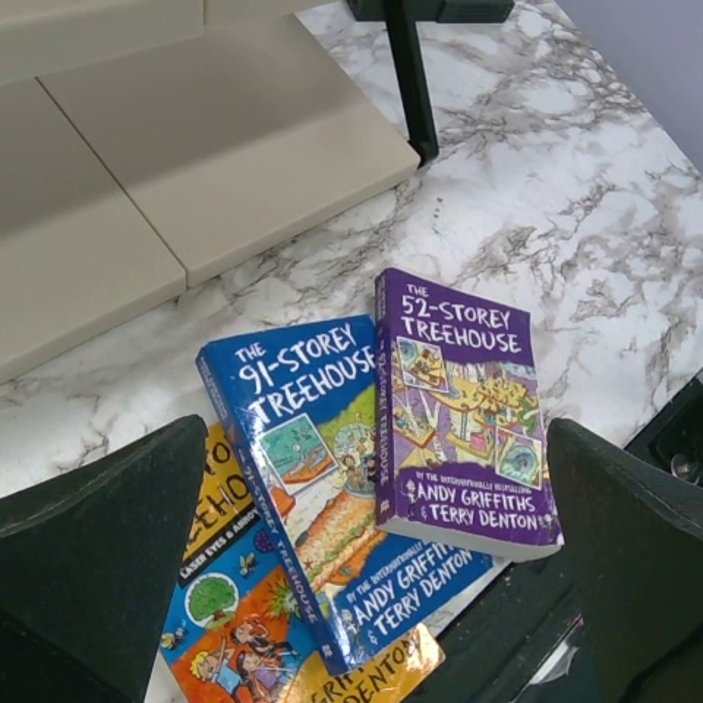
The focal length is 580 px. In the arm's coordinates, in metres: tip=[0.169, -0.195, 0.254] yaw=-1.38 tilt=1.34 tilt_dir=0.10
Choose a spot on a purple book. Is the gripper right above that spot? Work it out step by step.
Purple book: at (463, 482)
Spot straight below the gripper: (260, 544)
Gap right in the picture ≈ 0.120 m
Gap up in the picture ≈ 0.041 m
Picture right, in the arm's axes = (cos(yaw), sin(yaw)) = (cos(-1.38), sin(-1.38)) = (0.190, -0.982)
Picture up, in the arm's axes = (-sin(yaw), cos(yaw)) = (0.982, 0.190)
Move = gap right × picture right + gap up × picture up = 0.120 × (0.190, -0.982) + 0.041 × (0.982, 0.190) = (0.063, -0.110) m
Goal = tip + move = (0.169, -0.195) + (0.063, -0.110) = (0.232, -0.305) m
Distance to move = √(0.063² + (-0.110)²) = 0.127 m
Lined up (within 0.02 m)? 0.127 ≥ 0.02, so no
